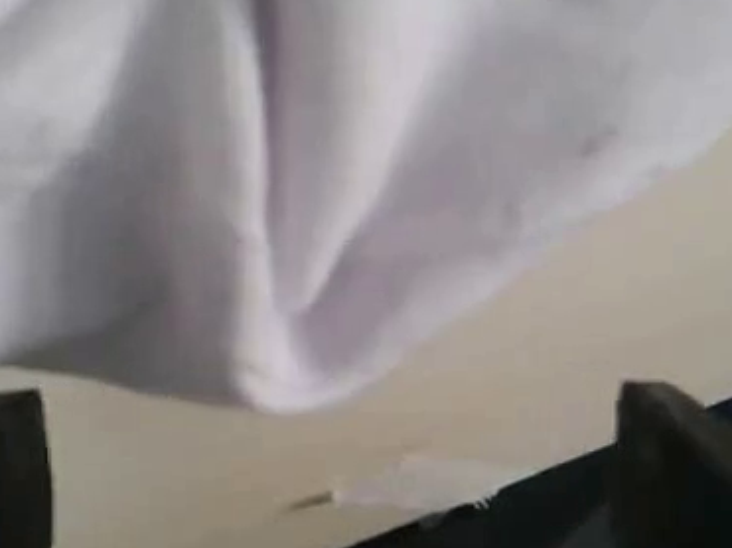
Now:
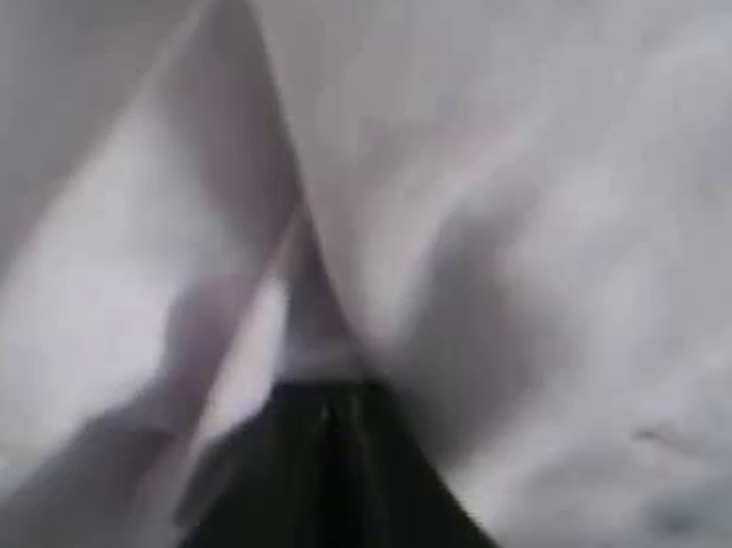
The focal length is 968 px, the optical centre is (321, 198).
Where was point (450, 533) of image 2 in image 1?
on the gripper
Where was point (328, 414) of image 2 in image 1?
on the gripper
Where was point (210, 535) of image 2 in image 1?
on the gripper
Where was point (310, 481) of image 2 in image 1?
on the gripper
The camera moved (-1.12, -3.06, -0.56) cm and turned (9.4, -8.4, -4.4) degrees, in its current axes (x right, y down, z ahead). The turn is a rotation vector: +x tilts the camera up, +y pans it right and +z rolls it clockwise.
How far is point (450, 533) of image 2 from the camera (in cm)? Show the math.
In image 1: it moves with the camera, so can't triangulate
Depth ≈ 8.3 cm
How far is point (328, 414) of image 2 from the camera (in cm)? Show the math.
In image 1: it moves with the camera, so can't triangulate
Depth ≈ 10.6 cm
